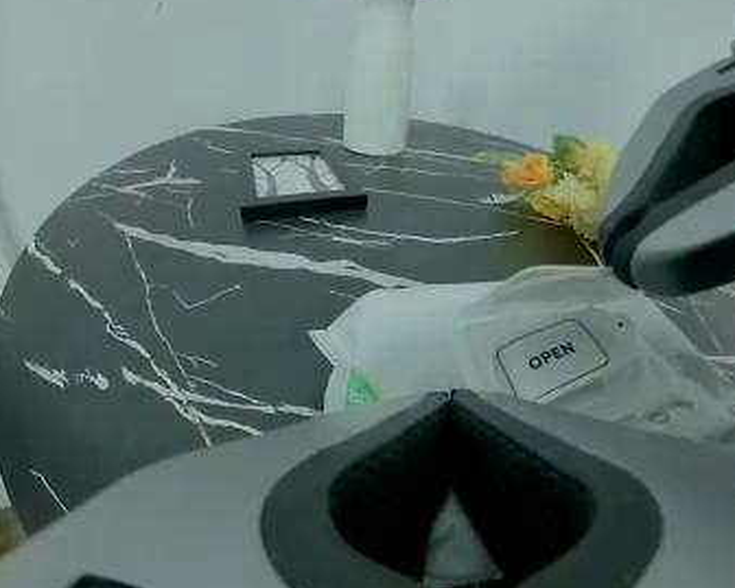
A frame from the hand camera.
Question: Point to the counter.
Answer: x=167, y=276

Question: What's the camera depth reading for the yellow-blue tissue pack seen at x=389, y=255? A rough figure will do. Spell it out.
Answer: not in view

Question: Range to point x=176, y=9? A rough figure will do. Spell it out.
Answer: fifteen inches

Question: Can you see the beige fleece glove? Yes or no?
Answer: no

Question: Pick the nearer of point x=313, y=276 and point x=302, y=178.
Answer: point x=313, y=276

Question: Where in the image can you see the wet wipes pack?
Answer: x=475, y=342

